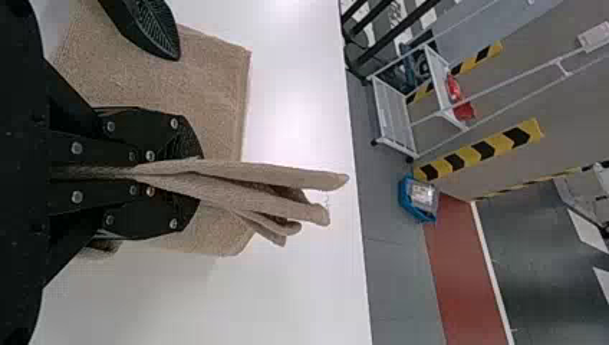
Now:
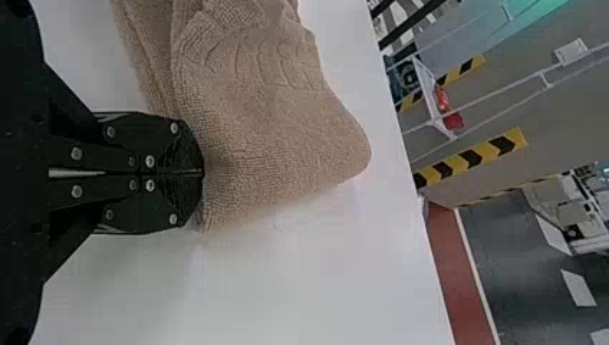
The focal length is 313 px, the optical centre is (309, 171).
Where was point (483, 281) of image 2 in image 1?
[498, 276]
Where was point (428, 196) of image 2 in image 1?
[440, 188]
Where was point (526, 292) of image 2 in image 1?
[548, 289]
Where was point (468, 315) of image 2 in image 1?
[479, 309]
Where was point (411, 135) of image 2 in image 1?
[423, 126]
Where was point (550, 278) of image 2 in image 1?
[579, 275]
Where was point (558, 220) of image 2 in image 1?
[595, 216]
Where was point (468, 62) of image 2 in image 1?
[485, 49]
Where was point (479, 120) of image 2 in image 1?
[492, 110]
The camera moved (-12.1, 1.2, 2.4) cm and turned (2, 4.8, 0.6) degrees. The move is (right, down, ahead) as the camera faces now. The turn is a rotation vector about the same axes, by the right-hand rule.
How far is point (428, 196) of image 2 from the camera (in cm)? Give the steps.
In image 1: (440, 188)
Lens distortion: small
Without the rotation = (440, 188) rotated by (-2, -4.8, -0.6) degrees = (411, 197)
Shift in x = 411 − 428 = -17 px
Pixels from centre = 411 − 309 = 102 px
Depth = (focal length × move right − pixels from centre × move ahead) ÷ shift = (313 × (-12.1) − 102 × 2.4) ÷ (-17) = (-3787.3 − 244.8) ÷ (-17) = -4032.1 ÷ (-17) = 237.2 cm
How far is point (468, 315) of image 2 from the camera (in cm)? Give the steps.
In image 1: (479, 309)
Lens distortion: small
Without the rotation = (479, 309) rotated by (-2, -4.8, -0.6) degrees = (450, 315)
Shift in x = 450 − 468 = -18 px
Pixels from centre = 450 − 309 = 141 px
Depth = (focal length × move right − pixels from centre × move ahead) ÷ shift = (313 × (-12.1) − 141 × 2.4) ÷ (-18) = (-3787.3 − 338.4) ÷ (-18) = -4125.7 ÷ (-18) = 229.2 cm
